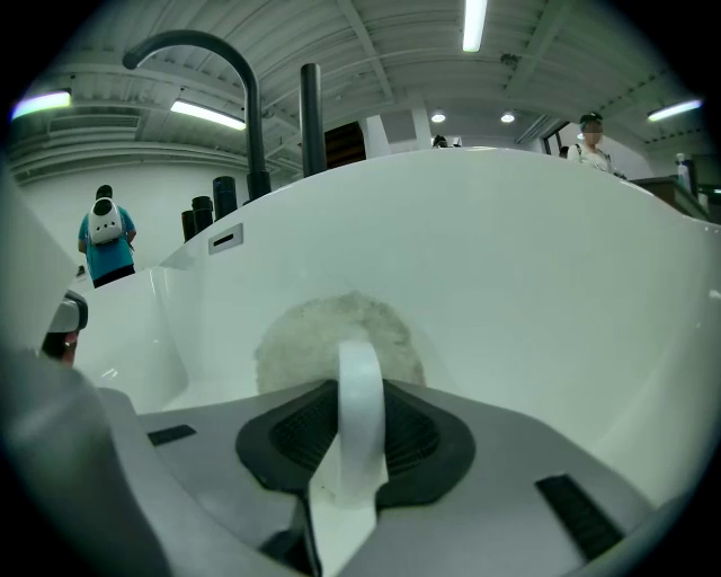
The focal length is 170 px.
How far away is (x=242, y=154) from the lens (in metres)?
2.28

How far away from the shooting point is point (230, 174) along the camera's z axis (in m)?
2.46

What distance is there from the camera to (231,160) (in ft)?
7.16

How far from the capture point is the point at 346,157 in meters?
3.03

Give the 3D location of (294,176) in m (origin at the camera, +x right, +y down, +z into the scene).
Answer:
(-1.874, -3.258, 3.988)

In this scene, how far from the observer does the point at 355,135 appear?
2552 mm

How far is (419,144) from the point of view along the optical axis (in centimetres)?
191.6

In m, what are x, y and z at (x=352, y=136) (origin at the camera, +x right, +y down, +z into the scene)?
(-0.193, -3.015, 2.580)

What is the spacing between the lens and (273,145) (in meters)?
2.41

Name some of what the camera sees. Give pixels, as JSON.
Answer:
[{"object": "white strap", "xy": [361, 416]}]

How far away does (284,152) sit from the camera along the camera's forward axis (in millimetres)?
2751
